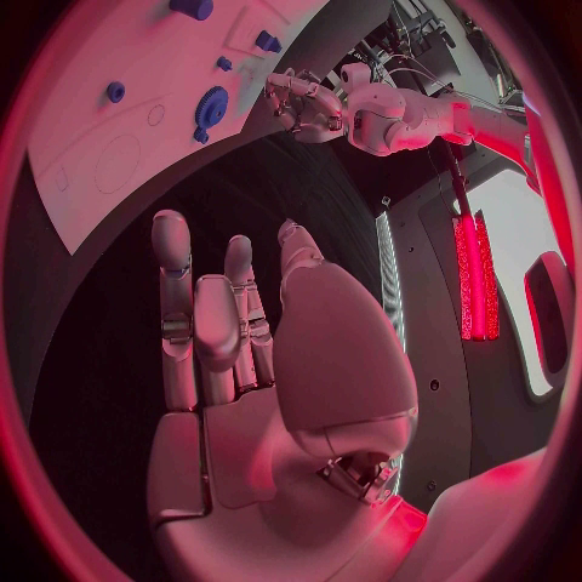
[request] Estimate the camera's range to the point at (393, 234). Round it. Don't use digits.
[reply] eighty-nine inches
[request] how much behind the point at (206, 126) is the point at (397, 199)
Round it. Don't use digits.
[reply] ninety inches
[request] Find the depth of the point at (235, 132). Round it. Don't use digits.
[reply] twelve inches
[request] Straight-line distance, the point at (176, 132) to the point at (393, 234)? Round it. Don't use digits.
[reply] one hundred fourteen inches
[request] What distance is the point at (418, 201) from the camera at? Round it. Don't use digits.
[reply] eighty-two inches
